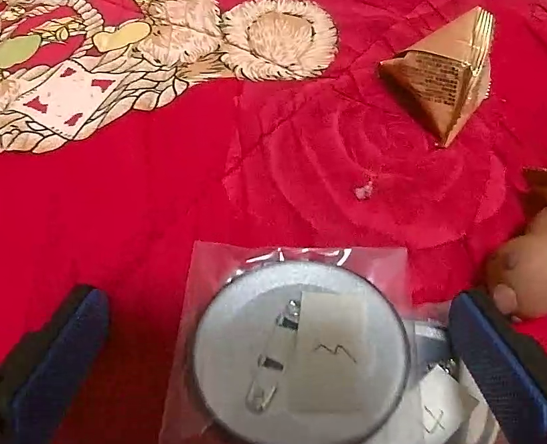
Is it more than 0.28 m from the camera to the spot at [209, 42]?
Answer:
No.
